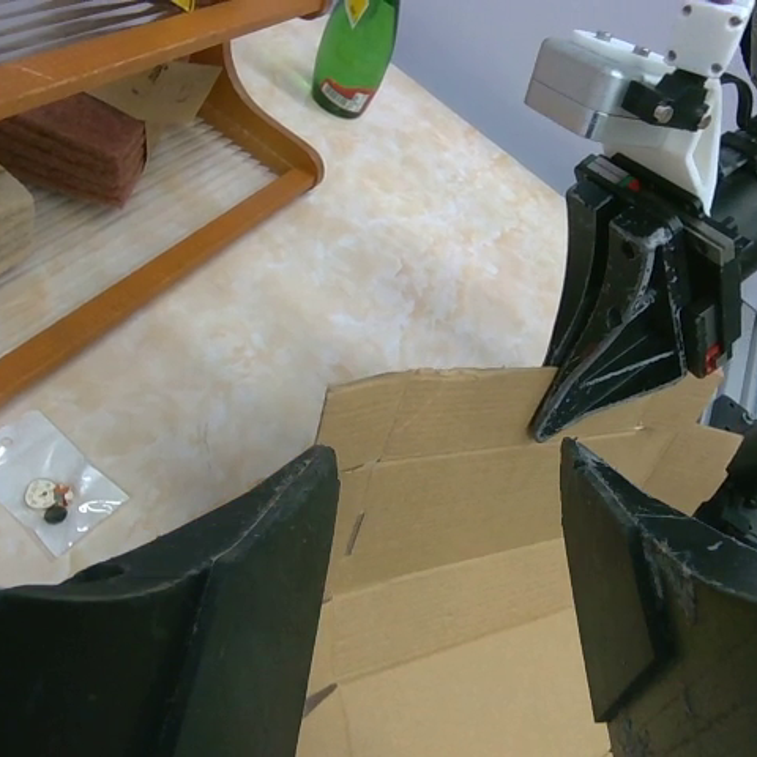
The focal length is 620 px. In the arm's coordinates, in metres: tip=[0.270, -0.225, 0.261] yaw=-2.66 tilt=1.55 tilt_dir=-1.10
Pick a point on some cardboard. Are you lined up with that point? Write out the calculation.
Cardboard: at (450, 653)
Spot straight below the gripper: (263, 681)
Offset right in the picture ~ 0.102 m
Offset up in the picture ~ 0.023 m
Picture right, in the arm's axes = (cos(yaw), sin(yaw)) = (cos(-2.66), sin(-2.66)) = (-0.886, -0.463)
Picture up, in the arm's axes = (-sin(yaw), cos(yaw)) = (0.463, -0.886)
Move = offset right * picture right + offset up * picture up = 0.102 * (-0.886, -0.463) + 0.023 * (0.463, -0.886) = (-0.080, -0.068) m
Target = tip + move = (0.270, -0.225) + (-0.080, -0.068) = (0.190, -0.293) m
Distance to move = sqrt((-0.080)**2 + (-0.068)**2) = 0.105 m
Lined up (within 0.02 m)? 0.105 >= 0.02, so no
